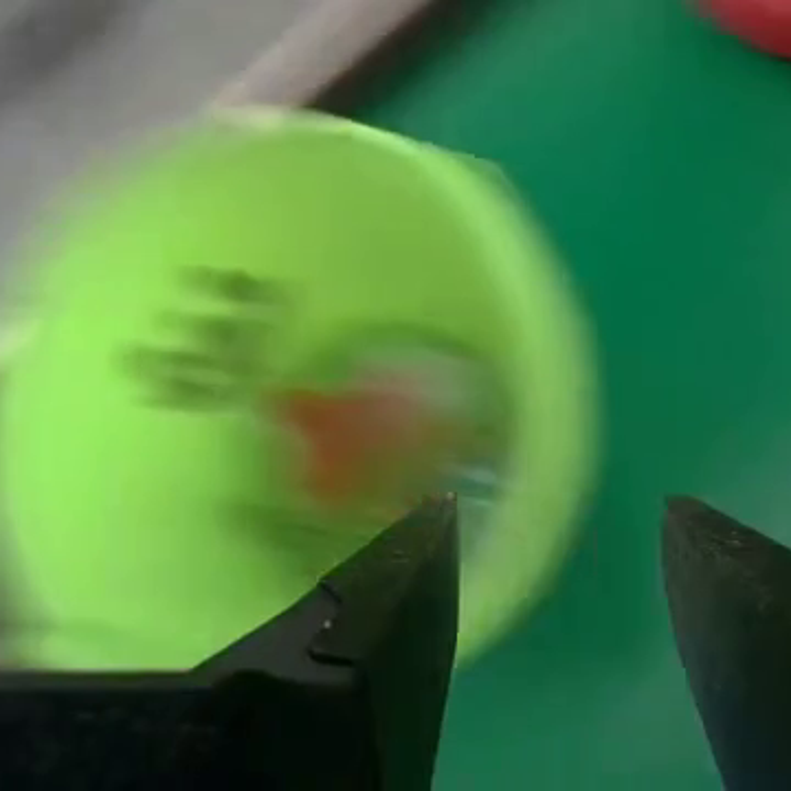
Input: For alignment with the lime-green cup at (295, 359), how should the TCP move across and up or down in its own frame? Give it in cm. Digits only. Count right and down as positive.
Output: (-9.0, 2.3)
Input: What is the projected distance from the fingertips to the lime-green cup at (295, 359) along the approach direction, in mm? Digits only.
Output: 168
